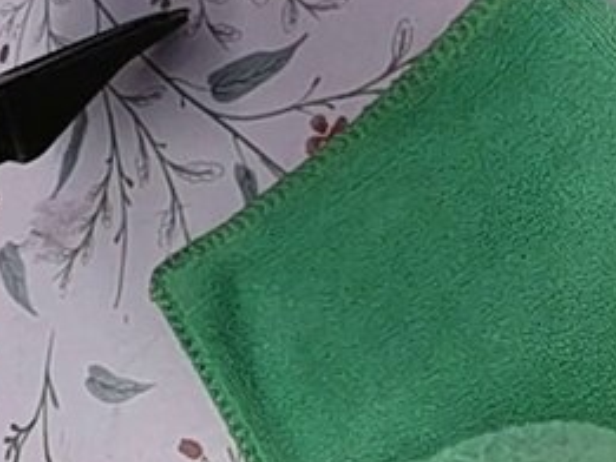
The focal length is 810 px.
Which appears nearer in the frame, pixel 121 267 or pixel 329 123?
pixel 329 123

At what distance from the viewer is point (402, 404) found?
19.1 cm

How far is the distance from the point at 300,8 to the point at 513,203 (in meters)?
0.094

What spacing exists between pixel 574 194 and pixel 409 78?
0.051m

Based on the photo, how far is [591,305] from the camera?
17.6cm

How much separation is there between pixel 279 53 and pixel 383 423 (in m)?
0.114

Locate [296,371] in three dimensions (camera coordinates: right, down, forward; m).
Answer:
(-0.003, 0.036, 0.207)

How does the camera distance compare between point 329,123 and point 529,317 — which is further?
point 329,123

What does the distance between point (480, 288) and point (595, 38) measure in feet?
0.218

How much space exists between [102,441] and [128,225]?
69 mm

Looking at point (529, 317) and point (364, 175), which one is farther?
point (364, 175)

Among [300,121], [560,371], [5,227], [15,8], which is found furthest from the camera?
[15,8]

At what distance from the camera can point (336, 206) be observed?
0.210 m

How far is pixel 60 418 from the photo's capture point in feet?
0.811

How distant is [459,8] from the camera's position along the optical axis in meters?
0.215

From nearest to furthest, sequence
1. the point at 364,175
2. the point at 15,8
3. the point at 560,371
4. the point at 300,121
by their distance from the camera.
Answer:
the point at 560,371 < the point at 364,175 < the point at 300,121 < the point at 15,8

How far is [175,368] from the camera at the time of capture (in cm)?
23.1

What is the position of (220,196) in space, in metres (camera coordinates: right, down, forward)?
(-0.026, -0.010, 0.237)

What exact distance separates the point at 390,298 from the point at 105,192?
109mm

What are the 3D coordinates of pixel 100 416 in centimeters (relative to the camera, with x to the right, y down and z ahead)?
(-6.4, 5.8, 24.0)

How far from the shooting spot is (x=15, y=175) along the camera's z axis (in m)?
0.280

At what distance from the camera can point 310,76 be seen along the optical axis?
23.2cm

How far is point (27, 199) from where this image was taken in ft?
0.901
